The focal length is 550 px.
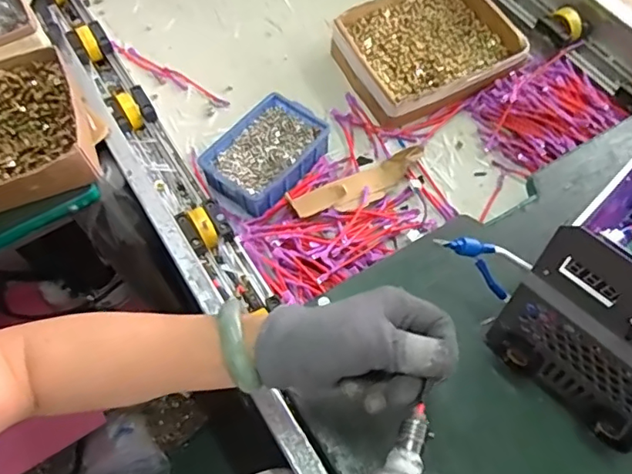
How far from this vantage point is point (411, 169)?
697 millimetres

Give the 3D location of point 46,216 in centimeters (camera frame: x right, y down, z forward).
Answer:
(-29.5, -2.1, 59.7)

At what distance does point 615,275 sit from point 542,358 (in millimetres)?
125

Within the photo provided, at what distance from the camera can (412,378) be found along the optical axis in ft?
1.175

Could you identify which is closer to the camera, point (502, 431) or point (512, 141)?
point (502, 431)

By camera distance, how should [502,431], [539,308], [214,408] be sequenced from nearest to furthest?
[539,308] → [502,431] → [214,408]

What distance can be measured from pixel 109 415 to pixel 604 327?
105.1 centimetres

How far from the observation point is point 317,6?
885 mm

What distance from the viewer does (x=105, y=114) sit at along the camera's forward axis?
2.228 feet

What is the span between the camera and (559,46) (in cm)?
76.1

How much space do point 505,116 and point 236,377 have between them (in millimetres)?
519

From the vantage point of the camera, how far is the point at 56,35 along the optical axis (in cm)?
74.1

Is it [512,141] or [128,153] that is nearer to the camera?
[128,153]

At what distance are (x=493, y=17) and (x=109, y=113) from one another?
538 mm

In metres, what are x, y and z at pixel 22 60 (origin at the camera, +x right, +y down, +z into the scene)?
(-0.337, -0.201, 0.641)

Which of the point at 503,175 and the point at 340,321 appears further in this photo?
the point at 503,175

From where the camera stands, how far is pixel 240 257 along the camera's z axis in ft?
2.008

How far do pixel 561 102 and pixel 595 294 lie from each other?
1.394ft

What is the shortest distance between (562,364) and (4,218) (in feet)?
1.866

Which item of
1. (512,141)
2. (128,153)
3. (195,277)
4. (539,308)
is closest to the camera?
(539,308)

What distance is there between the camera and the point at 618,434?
417mm

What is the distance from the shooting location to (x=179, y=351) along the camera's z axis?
38.9 cm

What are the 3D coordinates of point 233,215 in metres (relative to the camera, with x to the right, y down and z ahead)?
(-0.102, -0.025, 0.675)
